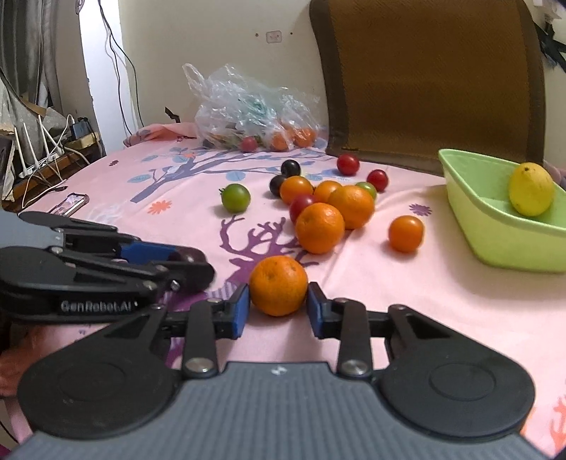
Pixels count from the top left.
Q1. Counting pixel columns from the left edge, does the pink tree-print cloth at (x=442, y=301) come after the middle column? Return JSON.
A1. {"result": "yes"}

Q2. Laying a cloth over one half of the frame, left or right, which half leaves the part of the pink tree-print cloth at (x=442, y=301) uncovered? Return JSON.
A2. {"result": "left"}

